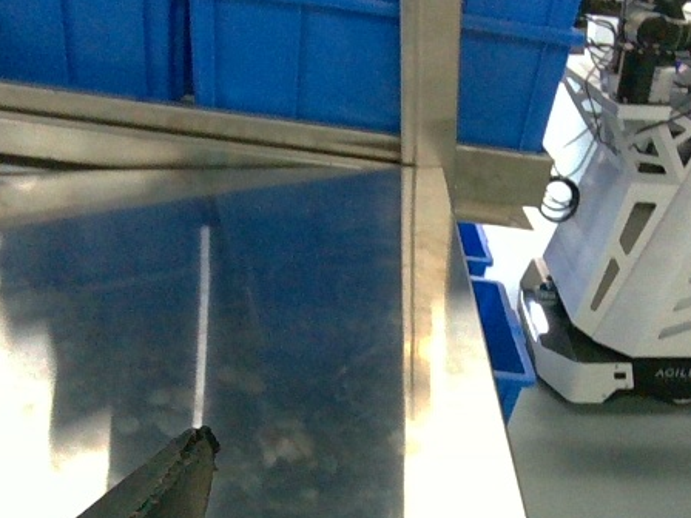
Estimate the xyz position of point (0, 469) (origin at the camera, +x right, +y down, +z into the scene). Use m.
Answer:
(-0.177, 0.109, 0.329)

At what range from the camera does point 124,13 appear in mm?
827

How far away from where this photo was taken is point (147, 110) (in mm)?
790

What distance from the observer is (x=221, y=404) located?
0.370 meters

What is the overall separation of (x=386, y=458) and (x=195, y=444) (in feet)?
0.792

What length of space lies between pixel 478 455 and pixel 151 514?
10.48 inches

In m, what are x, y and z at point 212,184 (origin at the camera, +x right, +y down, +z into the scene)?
(-0.147, -0.083, 0.718)

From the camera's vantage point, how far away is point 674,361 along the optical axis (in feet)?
4.586

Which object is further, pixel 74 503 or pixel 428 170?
pixel 428 170

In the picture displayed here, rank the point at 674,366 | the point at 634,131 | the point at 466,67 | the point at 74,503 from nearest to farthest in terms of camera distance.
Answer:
the point at 74,503 < the point at 466,67 < the point at 634,131 < the point at 674,366

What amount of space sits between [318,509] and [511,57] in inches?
25.02

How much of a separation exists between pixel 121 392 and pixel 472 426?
0.213 metres

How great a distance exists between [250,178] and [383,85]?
0.208 metres

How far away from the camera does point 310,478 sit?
31.3 cm

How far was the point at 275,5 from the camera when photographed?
0.759 meters

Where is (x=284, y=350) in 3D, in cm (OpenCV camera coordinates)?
(-4.0, 6.2, 41.9)

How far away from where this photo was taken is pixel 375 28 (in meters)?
0.760

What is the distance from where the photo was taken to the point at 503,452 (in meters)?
0.322

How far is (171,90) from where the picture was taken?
87.7cm

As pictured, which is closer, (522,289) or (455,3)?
(455,3)

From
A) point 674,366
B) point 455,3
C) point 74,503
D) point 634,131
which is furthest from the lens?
point 674,366

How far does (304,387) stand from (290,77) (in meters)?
0.518

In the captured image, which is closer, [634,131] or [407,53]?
[407,53]
